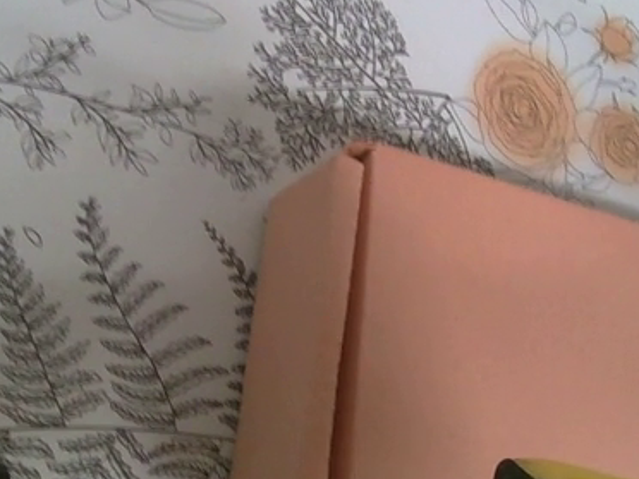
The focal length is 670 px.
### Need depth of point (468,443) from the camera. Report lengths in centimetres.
It's about 12.9 centimetres away.

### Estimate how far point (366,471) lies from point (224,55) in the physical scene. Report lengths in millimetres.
Somewhere around 110 millimetres.

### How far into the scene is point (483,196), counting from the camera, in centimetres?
Point (483,196) sits about 14.2 centimetres away.

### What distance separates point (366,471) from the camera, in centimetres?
Somewhere near 11.9 centimetres.

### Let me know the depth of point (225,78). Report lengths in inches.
6.8 inches or so.

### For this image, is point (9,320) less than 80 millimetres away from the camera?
No.

